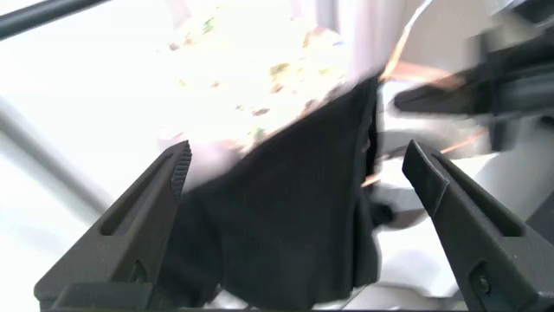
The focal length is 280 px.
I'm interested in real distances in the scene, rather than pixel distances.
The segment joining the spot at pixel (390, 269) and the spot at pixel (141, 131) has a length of 1.068 meters.
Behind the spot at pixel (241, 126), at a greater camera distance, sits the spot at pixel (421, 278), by 0.354 meters.
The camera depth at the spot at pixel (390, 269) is 1.143 meters.
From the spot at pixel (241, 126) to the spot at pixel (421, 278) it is 0.942 meters.
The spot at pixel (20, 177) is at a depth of 0.739 meters.
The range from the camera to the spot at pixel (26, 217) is 0.791 meters.
